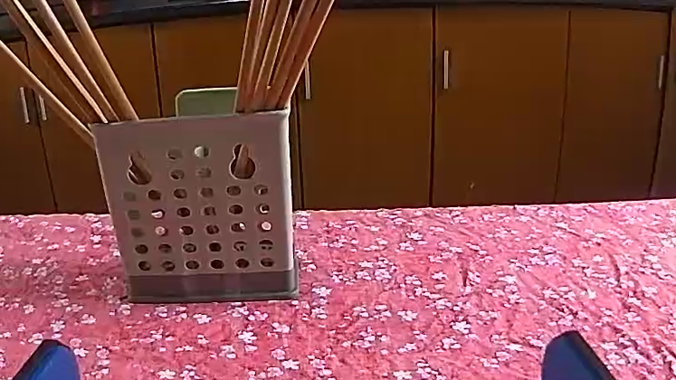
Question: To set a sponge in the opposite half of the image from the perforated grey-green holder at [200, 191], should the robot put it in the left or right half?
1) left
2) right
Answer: 2

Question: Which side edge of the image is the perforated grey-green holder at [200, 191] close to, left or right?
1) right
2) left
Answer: 2

